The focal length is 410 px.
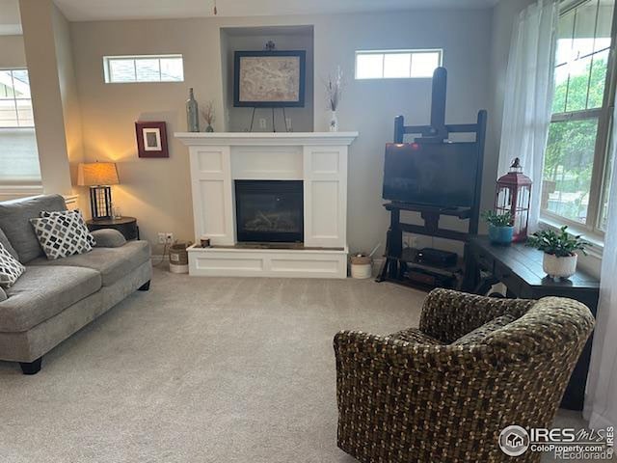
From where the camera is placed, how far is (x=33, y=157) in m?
5.04

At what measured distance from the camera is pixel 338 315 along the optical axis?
3.43 meters

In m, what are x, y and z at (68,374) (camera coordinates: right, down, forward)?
(-1.49, 0.89, 2.57)

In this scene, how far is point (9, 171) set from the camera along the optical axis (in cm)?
506

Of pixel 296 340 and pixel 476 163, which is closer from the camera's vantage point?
pixel 296 340

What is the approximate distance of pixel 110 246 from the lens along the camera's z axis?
3742 mm

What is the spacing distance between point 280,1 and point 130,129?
214 cm

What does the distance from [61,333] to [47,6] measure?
3415 millimetres

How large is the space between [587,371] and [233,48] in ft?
14.3

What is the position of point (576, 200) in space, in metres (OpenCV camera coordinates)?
(1.77, -0.21, 2.73)

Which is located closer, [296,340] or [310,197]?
[296,340]

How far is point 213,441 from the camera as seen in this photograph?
78.2 inches

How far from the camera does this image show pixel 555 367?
4.71 feet

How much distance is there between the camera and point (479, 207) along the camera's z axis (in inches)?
157

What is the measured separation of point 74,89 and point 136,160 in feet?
3.28

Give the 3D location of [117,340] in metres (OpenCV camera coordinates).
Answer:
(-1.39, 0.80, 3.02)

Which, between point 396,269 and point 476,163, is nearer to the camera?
point 476,163

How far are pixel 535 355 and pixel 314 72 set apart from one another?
12.2ft

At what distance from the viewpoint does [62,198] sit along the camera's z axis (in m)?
3.88

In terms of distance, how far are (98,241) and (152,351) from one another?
1.43m

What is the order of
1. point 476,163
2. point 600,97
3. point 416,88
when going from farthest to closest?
point 416,88 → point 476,163 → point 600,97

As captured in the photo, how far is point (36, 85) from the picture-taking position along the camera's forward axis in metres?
4.33

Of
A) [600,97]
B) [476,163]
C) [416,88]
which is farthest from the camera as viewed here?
[416,88]
